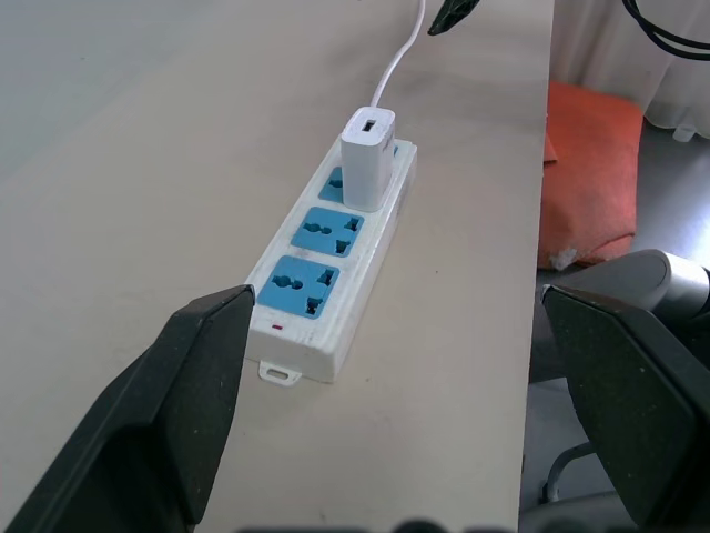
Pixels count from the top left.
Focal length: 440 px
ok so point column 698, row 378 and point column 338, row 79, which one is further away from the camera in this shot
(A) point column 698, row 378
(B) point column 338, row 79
B

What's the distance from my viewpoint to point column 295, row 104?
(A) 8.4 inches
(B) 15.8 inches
B

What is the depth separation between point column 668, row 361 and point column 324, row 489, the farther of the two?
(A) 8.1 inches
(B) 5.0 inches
B

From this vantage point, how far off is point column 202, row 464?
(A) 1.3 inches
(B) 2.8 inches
B

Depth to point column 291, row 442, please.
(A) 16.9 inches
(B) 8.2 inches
B

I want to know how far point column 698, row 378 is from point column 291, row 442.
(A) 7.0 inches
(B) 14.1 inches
A

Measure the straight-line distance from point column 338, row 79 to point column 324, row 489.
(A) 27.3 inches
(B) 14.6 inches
B

